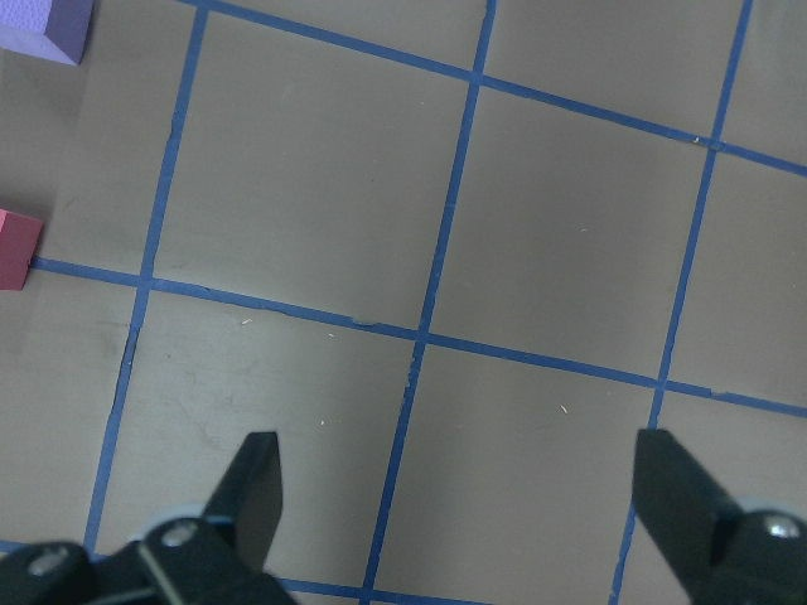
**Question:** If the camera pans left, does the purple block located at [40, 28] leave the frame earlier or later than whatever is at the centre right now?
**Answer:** Later.

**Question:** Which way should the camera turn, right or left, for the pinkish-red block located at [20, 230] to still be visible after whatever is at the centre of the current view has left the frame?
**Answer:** Left.

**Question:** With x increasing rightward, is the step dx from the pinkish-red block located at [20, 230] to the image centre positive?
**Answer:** Yes.

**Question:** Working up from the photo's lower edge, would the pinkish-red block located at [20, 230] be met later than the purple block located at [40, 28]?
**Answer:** No.

